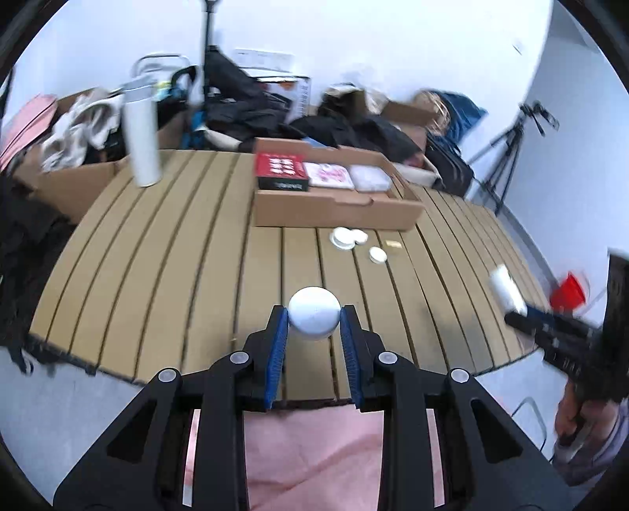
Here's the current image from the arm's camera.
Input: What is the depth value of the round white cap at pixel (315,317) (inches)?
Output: 4.7
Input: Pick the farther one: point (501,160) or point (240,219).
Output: point (501,160)
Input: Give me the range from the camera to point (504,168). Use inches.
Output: 37.0
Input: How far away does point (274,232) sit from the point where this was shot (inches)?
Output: 15.0
